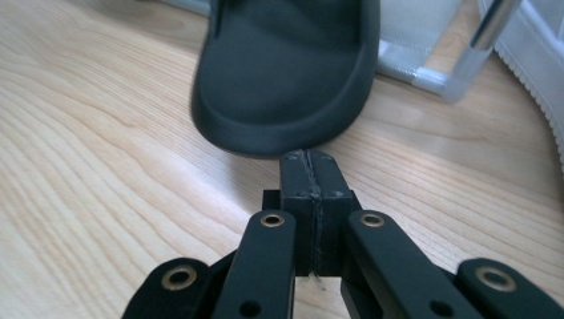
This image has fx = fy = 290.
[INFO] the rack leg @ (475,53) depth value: 141 mm
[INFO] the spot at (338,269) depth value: 80 mm
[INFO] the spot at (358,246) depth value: 65 mm
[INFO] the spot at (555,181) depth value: 134 mm
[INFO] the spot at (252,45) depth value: 147 mm
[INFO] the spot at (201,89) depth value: 118 mm
